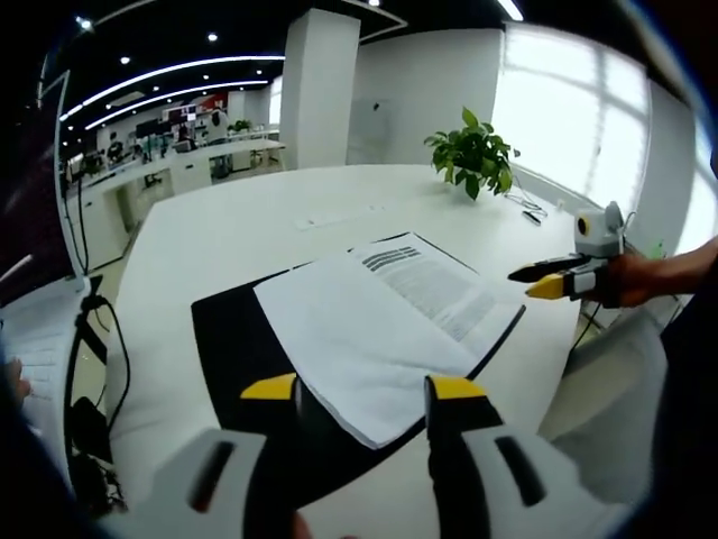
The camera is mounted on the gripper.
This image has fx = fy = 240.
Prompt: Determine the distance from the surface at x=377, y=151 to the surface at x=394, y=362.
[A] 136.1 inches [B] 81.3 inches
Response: A

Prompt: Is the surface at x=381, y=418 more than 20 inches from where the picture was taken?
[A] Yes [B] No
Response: B

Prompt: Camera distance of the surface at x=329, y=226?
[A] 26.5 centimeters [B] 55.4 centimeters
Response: B

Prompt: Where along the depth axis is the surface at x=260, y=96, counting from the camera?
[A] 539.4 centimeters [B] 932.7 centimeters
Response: A

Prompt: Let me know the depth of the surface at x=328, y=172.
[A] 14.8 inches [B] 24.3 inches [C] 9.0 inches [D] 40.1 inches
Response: D

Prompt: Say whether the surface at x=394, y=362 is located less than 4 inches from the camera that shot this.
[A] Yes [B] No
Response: B

